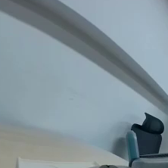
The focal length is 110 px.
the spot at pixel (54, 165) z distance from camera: 9.9 inches
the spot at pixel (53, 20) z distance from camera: 29.7 inches
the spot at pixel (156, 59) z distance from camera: 40.3 inches
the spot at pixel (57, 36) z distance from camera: 30.5 inches
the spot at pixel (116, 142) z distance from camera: 39.4 inches
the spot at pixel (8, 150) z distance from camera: 13.7 inches
